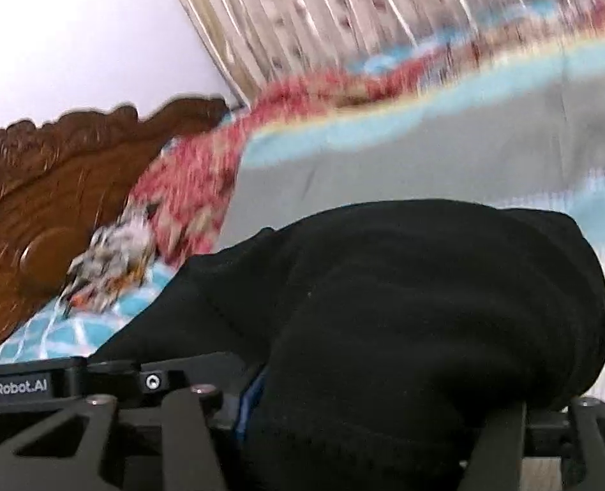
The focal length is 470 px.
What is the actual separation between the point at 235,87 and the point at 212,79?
0.090 meters

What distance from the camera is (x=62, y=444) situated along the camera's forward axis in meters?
0.075

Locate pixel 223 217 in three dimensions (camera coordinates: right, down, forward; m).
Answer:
(-0.163, -0.059, 0.972)

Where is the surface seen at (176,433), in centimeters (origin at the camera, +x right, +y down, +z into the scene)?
(-2.2, 3.2, 7.6)

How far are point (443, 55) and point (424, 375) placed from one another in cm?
106.1

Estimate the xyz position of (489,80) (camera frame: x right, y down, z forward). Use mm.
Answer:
(283, -256, 660)

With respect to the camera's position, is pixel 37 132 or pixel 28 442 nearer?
pixel 28 442

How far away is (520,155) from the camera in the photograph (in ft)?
1.710

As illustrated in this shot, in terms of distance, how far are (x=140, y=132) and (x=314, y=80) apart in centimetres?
53.9

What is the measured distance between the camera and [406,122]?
746 millimetres

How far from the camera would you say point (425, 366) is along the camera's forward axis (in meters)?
0.090

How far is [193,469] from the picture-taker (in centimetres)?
6.5

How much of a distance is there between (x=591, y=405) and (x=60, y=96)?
1.438 m

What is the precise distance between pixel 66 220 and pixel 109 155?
8.97 inches

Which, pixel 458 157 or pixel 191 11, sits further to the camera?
pixel 191 11

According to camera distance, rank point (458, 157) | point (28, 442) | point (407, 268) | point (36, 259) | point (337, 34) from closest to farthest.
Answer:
point (28, 442) < point (407, 268) < point (458, 157) < point (36, 259) < point (337, 34)

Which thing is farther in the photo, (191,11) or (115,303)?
(191,11)

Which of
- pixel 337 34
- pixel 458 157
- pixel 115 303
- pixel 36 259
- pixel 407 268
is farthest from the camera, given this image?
pixel 337 34

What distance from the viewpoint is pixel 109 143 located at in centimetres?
127.0

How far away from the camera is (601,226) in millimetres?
388

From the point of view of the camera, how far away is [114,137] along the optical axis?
1.284 metres

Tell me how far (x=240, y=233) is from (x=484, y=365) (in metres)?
0.819

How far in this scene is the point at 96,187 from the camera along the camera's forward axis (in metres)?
1.229
